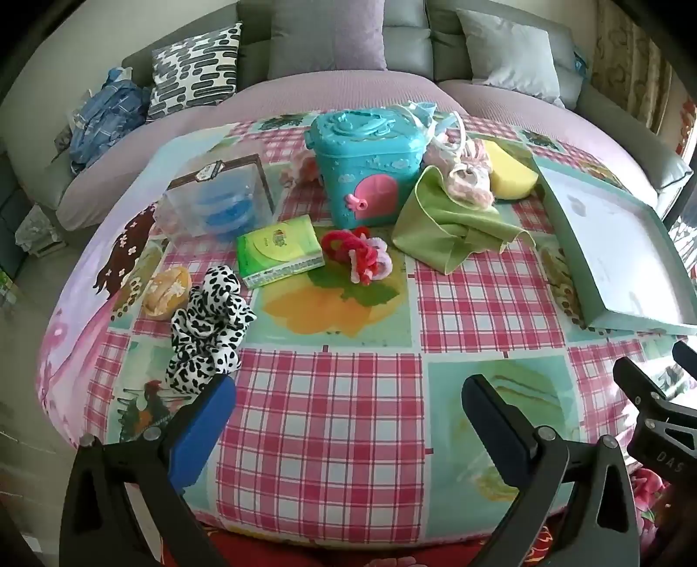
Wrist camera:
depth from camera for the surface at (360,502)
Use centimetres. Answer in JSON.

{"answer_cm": 11.6}

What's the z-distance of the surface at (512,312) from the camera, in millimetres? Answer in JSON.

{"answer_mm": 176}

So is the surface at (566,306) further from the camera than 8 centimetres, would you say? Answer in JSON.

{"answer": true}

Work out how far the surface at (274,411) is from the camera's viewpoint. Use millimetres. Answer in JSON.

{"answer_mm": 148}

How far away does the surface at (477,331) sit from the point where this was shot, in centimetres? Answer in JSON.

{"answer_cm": 17.0}

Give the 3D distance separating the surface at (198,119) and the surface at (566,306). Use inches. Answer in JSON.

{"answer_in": 35.8}

